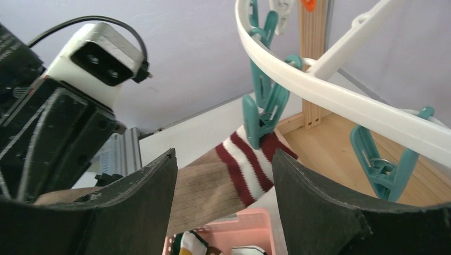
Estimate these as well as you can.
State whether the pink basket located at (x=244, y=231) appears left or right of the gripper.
Right, no doubt.
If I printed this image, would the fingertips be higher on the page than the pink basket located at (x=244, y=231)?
Yes.
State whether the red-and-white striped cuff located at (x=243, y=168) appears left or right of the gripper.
Right, no doubt.
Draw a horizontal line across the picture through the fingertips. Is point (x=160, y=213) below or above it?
Point (x=160, y=213) appears below the fingertips in the picture.
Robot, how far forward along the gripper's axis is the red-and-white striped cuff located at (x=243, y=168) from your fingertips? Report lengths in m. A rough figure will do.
Something like 0.01 m.
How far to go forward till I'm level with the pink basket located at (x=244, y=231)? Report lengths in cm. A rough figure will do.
Something like 6 cm.
